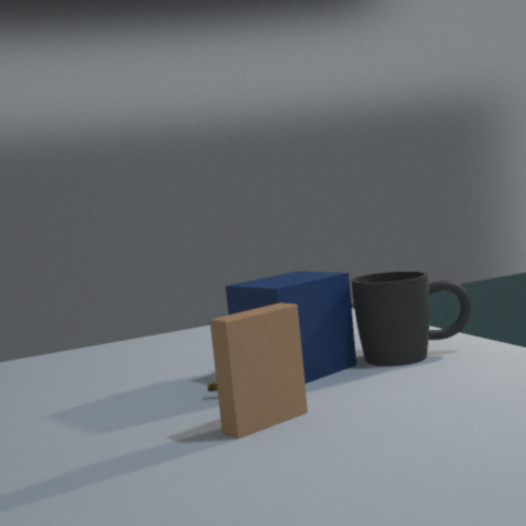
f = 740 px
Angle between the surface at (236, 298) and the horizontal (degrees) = 90
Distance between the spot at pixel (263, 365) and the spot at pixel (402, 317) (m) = 0.177
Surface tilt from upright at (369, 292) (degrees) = 1
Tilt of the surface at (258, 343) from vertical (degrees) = 0
